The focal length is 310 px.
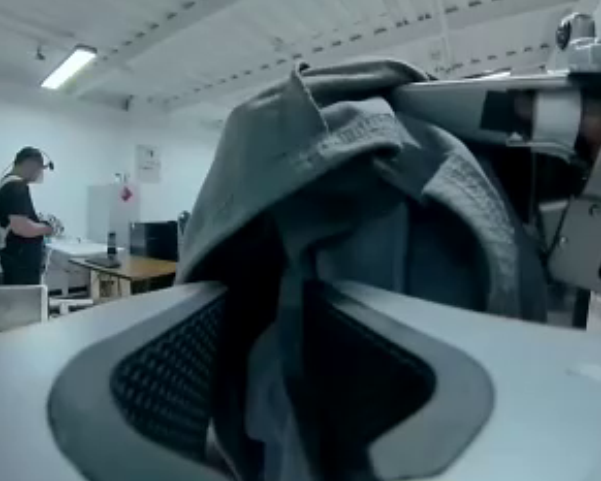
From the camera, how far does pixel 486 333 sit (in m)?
0.067

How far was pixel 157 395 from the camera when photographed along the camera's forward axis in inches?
2.93

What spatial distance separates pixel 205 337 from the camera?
0.093 m

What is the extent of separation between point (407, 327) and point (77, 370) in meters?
0.067

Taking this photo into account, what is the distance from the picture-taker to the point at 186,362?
0.278 ft

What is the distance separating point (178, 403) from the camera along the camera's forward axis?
8.4 centimetres

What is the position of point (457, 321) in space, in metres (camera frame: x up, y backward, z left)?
(-0.020, -0.073, -0.036)

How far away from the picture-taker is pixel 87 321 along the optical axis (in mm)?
68

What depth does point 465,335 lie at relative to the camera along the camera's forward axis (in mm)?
67

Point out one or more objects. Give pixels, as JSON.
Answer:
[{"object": "cloth", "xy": [366, 168]}]

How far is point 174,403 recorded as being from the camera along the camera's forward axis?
0.082m

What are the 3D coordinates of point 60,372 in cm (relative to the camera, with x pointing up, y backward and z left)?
(-2.8, -5.1, 4.3)
